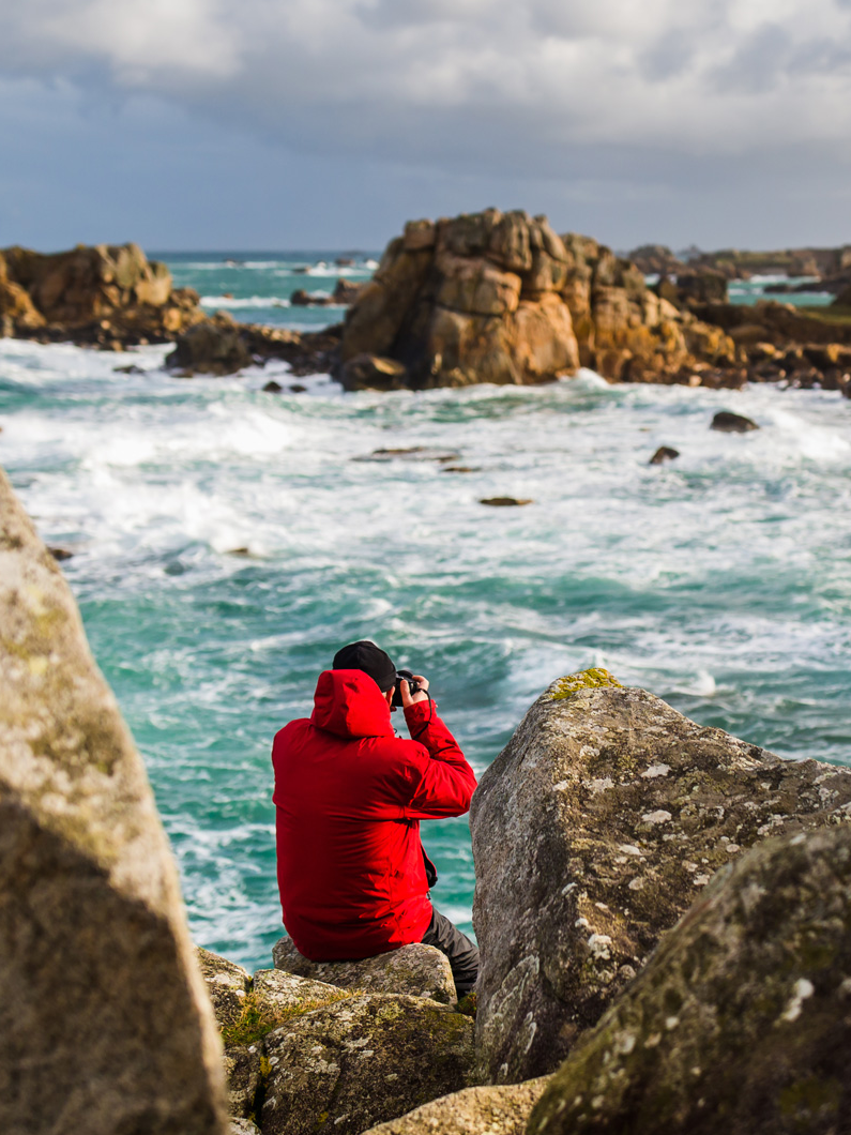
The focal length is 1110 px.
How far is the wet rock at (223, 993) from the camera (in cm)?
411.3
